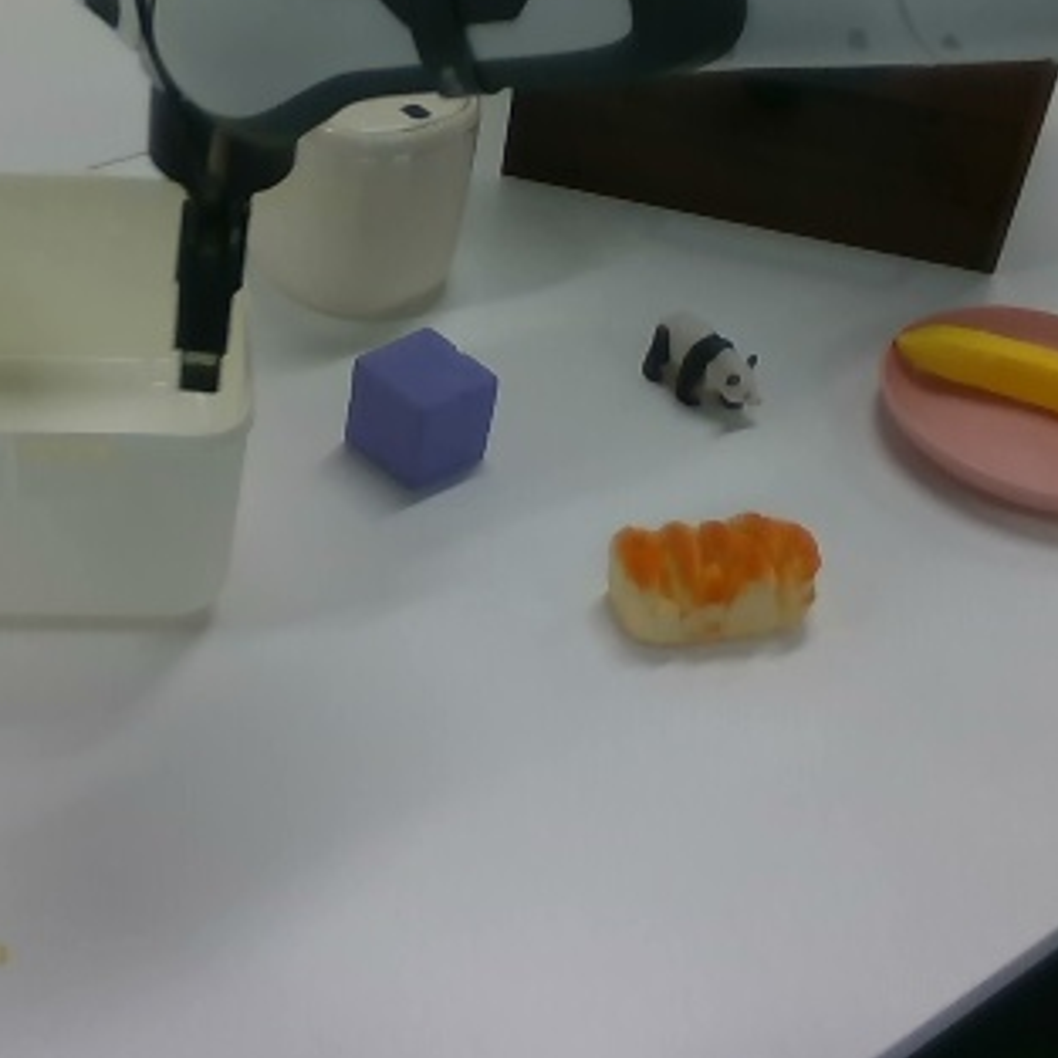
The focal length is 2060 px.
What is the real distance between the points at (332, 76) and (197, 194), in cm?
22.3
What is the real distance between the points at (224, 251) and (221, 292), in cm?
2.1
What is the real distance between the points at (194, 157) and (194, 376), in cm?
12.2
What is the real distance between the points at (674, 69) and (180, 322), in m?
0.353
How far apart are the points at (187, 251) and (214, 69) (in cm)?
19.2
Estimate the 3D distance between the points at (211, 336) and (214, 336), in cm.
0.6
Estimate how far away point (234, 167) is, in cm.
98.5
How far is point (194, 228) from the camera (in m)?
1.003
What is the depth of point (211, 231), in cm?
99.9
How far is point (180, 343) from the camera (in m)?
1.004
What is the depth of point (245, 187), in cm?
99.4
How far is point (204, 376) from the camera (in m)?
1.040
